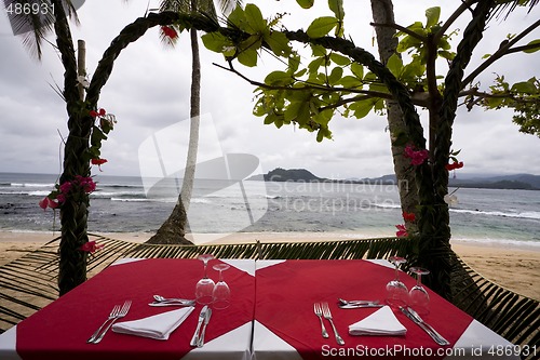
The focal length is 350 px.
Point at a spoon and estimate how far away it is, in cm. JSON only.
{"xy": [358, 302], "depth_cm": 115.7}
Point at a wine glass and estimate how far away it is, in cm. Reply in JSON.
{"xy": [204, 282], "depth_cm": 118.3}
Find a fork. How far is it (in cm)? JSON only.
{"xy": [113, 320], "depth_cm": 100.6}
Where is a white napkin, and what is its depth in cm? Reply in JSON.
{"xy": [154, 324], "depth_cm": 95.1}
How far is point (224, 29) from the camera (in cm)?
157.6
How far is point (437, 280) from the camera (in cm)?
155.0
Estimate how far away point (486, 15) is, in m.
1.39
